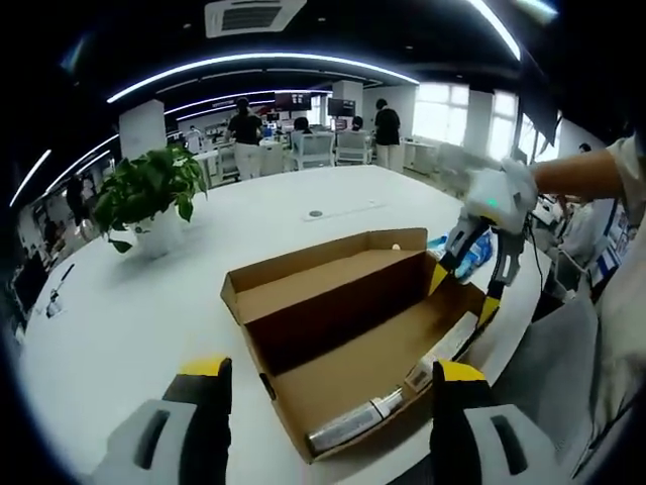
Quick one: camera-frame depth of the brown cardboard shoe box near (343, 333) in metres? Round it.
0.30

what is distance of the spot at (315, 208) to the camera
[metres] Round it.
0.66

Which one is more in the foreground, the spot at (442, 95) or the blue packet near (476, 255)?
blue packet near (476, 255)

